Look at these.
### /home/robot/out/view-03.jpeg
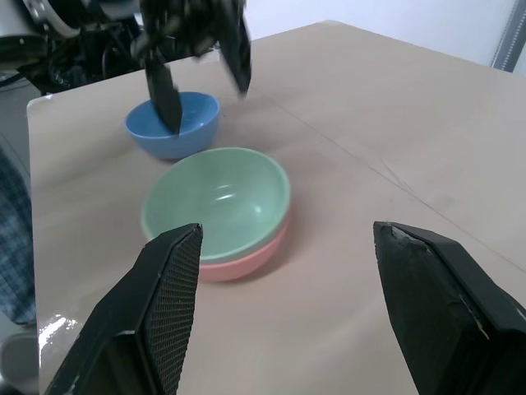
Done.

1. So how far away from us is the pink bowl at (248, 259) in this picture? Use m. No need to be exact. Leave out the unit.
0.26
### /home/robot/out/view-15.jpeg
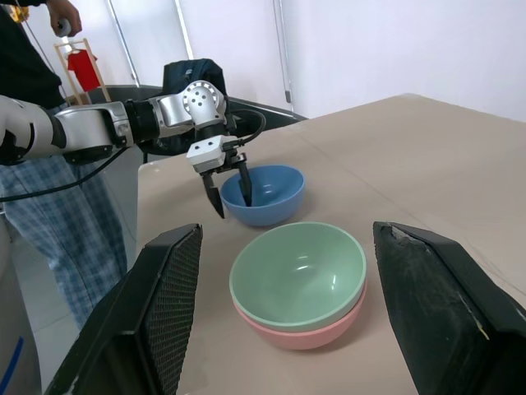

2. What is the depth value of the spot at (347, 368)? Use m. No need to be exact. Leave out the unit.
0.28
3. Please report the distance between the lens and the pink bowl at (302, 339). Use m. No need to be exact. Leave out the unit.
0.27
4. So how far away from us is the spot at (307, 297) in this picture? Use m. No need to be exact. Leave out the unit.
0.35
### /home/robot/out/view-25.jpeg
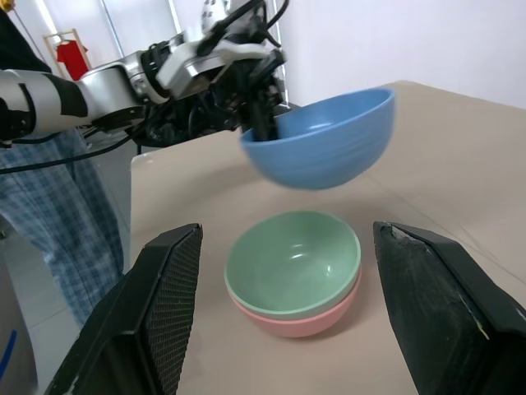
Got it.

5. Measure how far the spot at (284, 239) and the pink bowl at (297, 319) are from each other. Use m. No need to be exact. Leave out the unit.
0.11
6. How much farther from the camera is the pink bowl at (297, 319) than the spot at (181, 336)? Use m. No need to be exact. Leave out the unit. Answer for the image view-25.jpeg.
0.19
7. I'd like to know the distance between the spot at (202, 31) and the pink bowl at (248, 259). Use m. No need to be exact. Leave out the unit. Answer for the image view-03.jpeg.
0.18
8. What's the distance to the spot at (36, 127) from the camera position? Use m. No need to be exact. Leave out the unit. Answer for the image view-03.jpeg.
0.58
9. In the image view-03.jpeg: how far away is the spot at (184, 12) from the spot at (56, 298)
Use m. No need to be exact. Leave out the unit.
0.28
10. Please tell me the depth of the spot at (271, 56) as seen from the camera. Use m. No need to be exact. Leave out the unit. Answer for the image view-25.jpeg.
0.30
